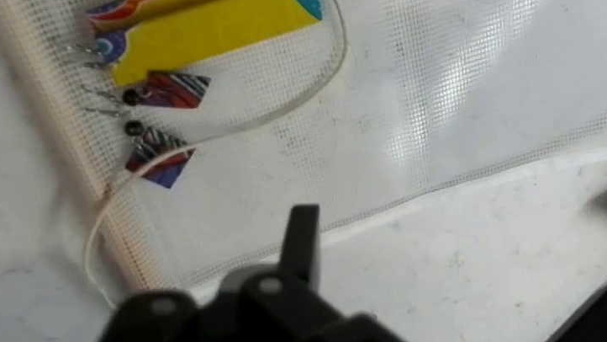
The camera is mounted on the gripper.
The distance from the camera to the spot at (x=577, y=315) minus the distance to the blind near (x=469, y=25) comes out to 143 mm.
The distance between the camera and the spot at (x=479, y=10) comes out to 317 mm.
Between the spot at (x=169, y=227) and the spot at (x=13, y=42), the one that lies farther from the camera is the spot at (x=169, y=227).
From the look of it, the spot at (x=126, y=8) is 269 mm from the camera.
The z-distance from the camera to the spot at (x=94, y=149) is 303 mm.
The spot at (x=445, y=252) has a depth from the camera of 398 mm.
